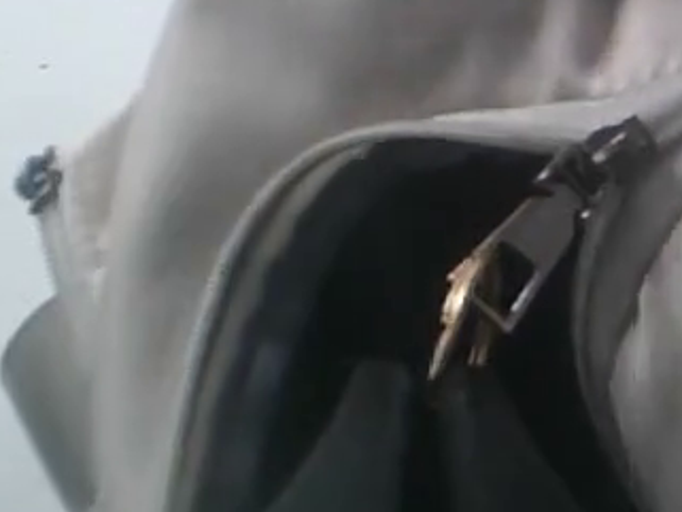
The point at (432, 455) has a depth from the camera of one hundred five millimetres.
From the point at (79, 64) to the point at (455, 415) it is two hundred ninety-nine millimetres.
In this image, the depth of the point at (120, 49) is roughly three hundred seventy-two millimetres.
In this image, the depth of the point at (66, 94) is roughly three hundred sixty-nine millimetres.
The depth of the point at (455, 415) is one hundred four millimetres.
